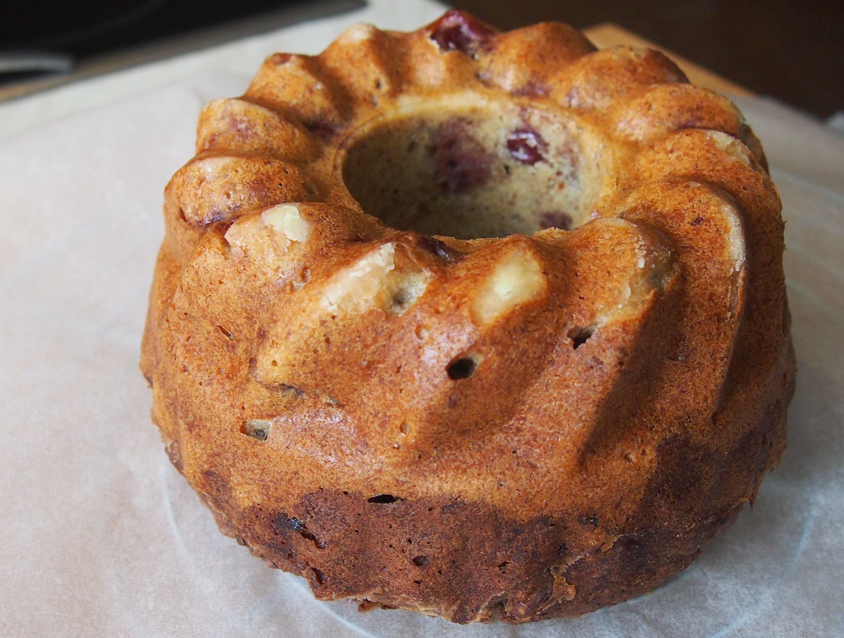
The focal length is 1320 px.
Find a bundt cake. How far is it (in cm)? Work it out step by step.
Location: (471, 320)
Opposite edges: (152, 299), (790, 340)
Size in pixels = sqrt((790 - 152)^2 + (340 - 299)^2) = 639 px
Real size: about 21.5 cm
Depth = focal length * real size / size in pixels = 1320 * 21.5 / 639 = 44.4 cm
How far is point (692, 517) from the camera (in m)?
0.447
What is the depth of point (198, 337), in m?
0.459
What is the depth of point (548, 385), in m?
0.422
